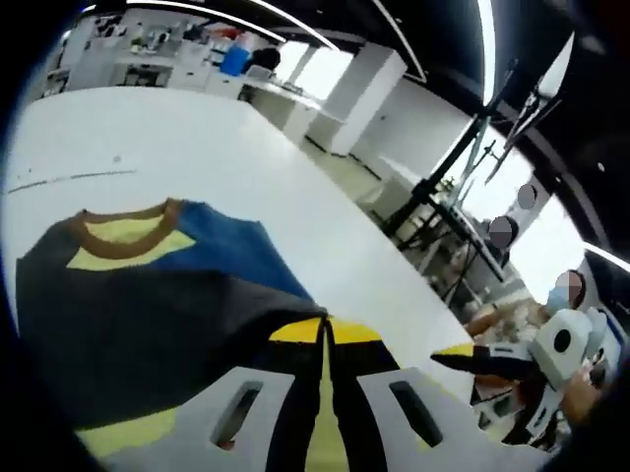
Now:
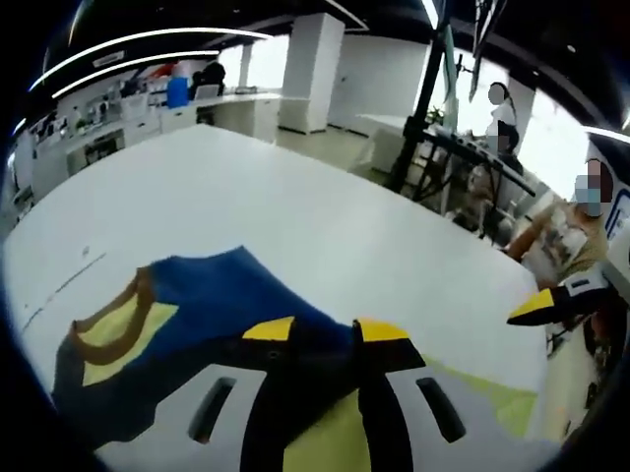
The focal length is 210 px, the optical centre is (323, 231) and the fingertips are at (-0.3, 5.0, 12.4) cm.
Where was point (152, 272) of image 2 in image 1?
[181, 206]
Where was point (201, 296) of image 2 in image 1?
[218, 242]
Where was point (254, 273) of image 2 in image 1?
[267, 248]
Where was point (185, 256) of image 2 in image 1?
[214, 208]
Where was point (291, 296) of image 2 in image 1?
[293, 279]
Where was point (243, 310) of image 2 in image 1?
[250, 267]
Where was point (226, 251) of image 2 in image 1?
[247, 220]
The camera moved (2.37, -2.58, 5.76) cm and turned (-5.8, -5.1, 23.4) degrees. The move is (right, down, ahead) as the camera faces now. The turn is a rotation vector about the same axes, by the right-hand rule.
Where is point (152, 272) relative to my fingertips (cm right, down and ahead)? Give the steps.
Match in image 1: (181, 206)
Lens distortion: too large to triangulate
Depth ≈ 15.2 cm
Right of the camera ≈ -16.8 cm
Down from the camera ≈ 4.1 cm
From the fingertips = (right, down, depth) - fingertips = (-16.8, 4.1, 15.2) - (-0.3, 5.0, 12.4) = (-16.5, -0.9, 2.8) cm
Would closing now pinch that exact spot? no
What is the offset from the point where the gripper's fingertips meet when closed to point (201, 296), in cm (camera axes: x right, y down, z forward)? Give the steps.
Match in image 1: (218, 242)
Lens distortion: too large to triangulate
Depth ≈ 15.3 cm
Right of the camera ≈ -10.5 cm
Down from the camera ≈ 5.6 cm
From the fingertips = (right, down, depth) - fingertips = (-10.5, 5.6, 15.3) - (-0.3, 5.0, 12.4) = (-10.2, 0.6, 2.9) cm
Would closing now pinch that exact spot? no
